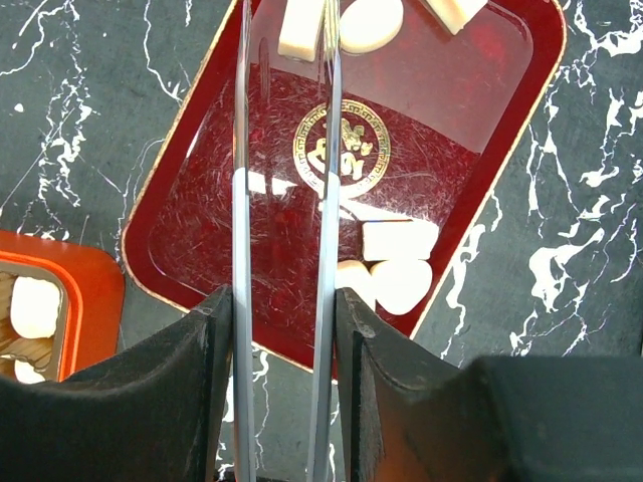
1. Compared with the dark red tray at 442,92, is the orange compartmented box at 2,300 further right or left in the photo?
left
2. On the screen, which way vertically is the dark red tray at 442,92 from the orange compartmented box at 2,300? Up or down?
up
